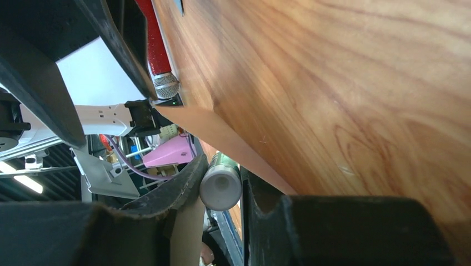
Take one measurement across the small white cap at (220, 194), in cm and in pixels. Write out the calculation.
Real span ≈ 2.1 cm
Endpoints: (220, 165), (220, 210)
Apparent span = 210 - 165 = 45 px
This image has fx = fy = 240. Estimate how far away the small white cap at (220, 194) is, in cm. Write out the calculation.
Depth = focal length · real span / apparent span = 240 · 2.1 / 45 = 11.2 cm
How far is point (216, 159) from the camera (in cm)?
13.7
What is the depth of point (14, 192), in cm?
295.5
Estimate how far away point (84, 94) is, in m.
0.824
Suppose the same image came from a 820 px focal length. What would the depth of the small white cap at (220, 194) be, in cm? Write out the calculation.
Depth = focal length · real span / apparent span = 820 · 2.1 / 45 = 38.3 cm
